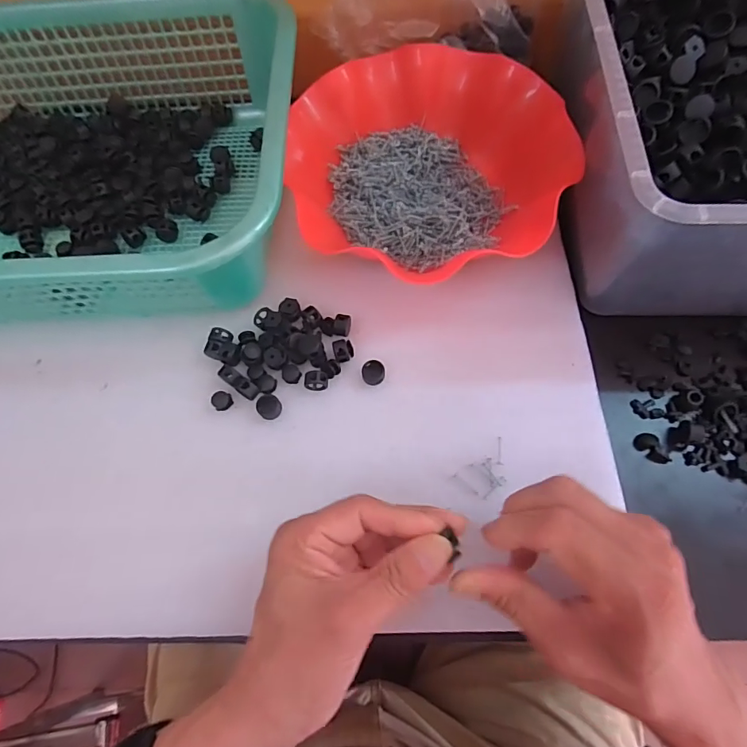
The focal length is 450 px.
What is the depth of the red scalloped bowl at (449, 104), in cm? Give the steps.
Endpoints: (285, 162), (584, 162)
Physical span: about 24.5 cm
Apparent span = 584 - 285 = 299 px
Distance from the camera = focal length * physical span / apparent span = 450 * 24.5 / 299 = 36.9 cm
